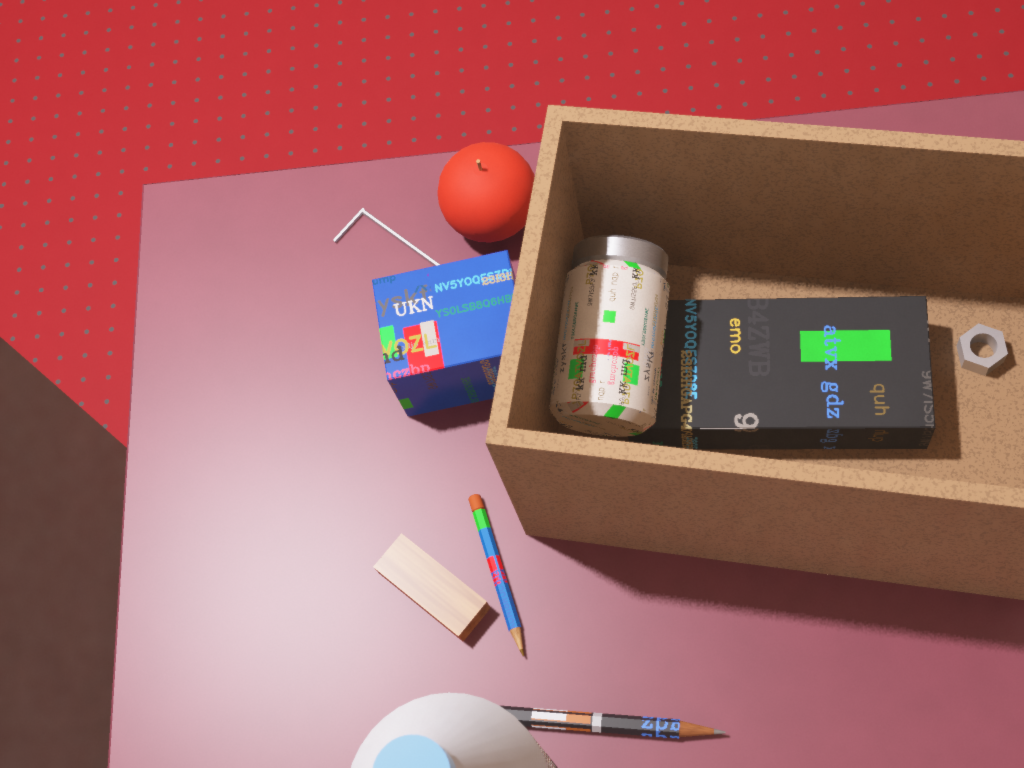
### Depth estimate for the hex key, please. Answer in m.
0.981 m.

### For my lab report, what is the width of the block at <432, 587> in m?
0.027 m.

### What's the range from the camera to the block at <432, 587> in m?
0.871 m.

